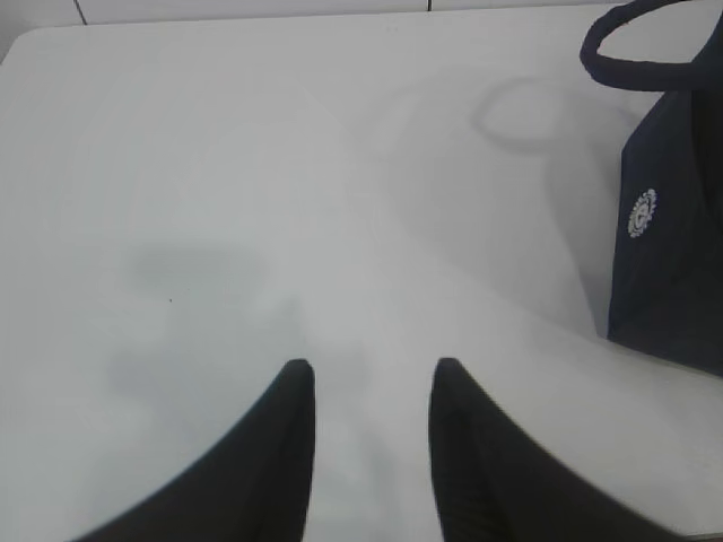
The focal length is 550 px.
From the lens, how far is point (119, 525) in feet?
0.21

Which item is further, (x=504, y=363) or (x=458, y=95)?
(x=458, y=95)

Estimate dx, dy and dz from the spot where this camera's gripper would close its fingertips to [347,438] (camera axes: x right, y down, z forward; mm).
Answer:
(-10, 75, 199)

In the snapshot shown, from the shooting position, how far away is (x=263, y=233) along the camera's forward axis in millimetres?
409

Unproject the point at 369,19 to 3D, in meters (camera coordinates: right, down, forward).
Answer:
(0.009, -0.241, 0.579)

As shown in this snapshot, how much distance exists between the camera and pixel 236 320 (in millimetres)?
366

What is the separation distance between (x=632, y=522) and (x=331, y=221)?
1.180 feet

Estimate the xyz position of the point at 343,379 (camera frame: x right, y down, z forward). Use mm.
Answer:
(-11, 78, 341)

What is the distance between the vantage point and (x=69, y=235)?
407 millimetres

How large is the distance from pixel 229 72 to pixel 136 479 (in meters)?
0.36

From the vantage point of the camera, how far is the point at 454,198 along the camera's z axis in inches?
16.93

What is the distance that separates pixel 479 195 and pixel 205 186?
21.5 cm

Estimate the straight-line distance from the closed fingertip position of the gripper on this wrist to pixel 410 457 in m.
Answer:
0.21

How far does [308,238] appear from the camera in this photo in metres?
0.41

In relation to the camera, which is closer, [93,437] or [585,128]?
[93,437]

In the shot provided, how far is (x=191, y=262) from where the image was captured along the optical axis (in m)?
0.39

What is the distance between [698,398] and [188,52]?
508 mm

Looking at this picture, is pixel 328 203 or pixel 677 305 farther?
pixel 328 203

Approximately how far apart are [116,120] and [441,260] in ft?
1.00

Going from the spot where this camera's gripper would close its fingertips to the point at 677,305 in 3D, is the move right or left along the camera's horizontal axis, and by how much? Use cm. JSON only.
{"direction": "right", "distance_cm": 16.2}

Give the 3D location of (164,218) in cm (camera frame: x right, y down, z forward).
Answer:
(-14.7, -2.5, 41.7)

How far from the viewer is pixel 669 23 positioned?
0.57 metres

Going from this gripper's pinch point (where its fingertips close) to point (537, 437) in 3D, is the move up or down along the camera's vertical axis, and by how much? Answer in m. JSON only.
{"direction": "down", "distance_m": 0.074}

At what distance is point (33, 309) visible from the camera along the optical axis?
36.9 centimetres

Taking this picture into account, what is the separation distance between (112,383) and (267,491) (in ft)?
1.00
